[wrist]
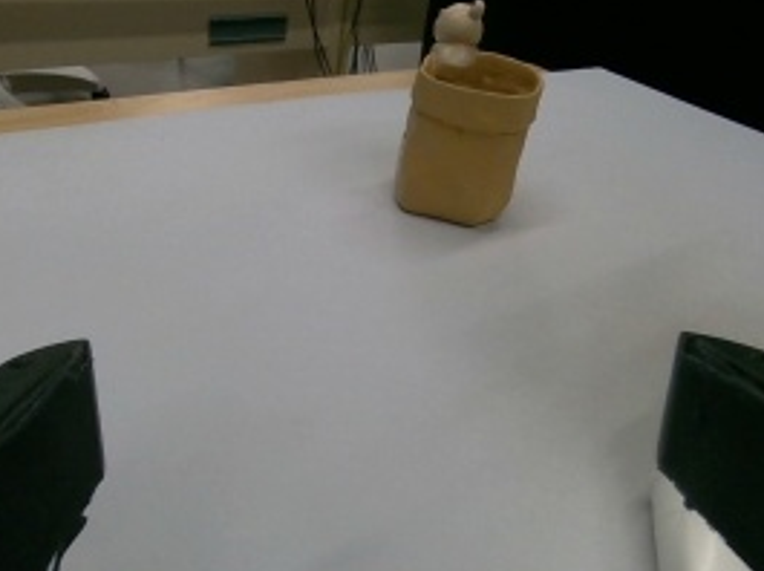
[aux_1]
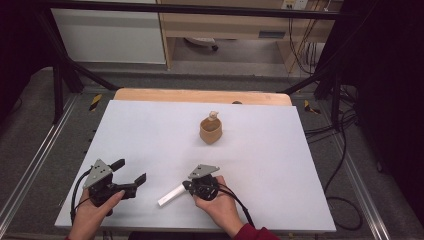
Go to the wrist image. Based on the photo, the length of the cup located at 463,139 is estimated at 10.0 cm.
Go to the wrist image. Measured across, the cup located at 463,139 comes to 6.0 cm.
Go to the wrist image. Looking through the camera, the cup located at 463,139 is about 32.0 cm away.
